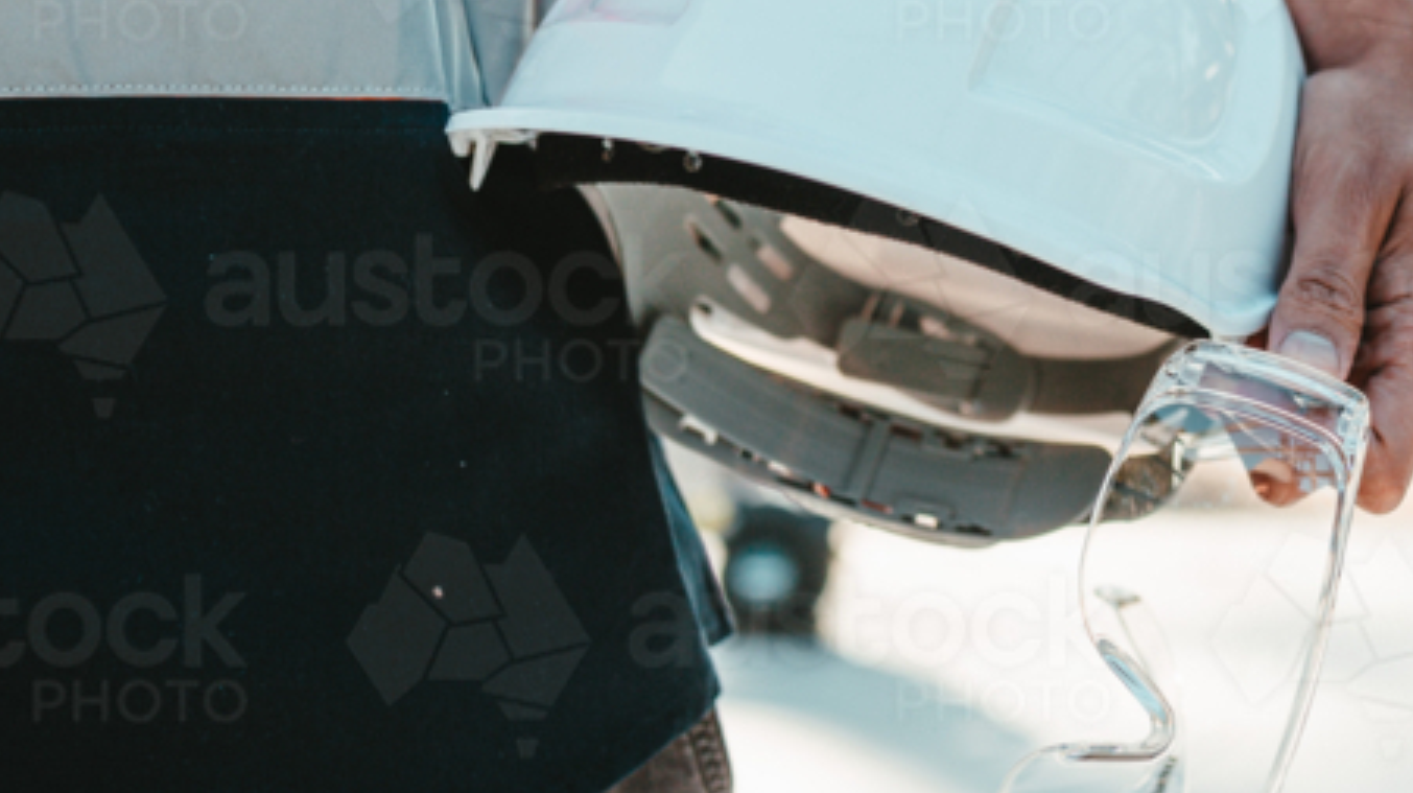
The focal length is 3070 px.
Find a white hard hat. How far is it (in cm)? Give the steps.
Pixel: (922, 142)
Endpoints: (477, 167), (1298, 92)
Size in the image = sqrt((1298 - 477)**2 + (167 - 92)**2) = 824 px
Real size ~ 22.6 cm
Depth = focal length * real size / size in the image = 3070 * 22.6 / 824 = 84.2 cm
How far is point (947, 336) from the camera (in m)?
0.956
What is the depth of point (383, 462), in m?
0.758
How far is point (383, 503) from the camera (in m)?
0.756
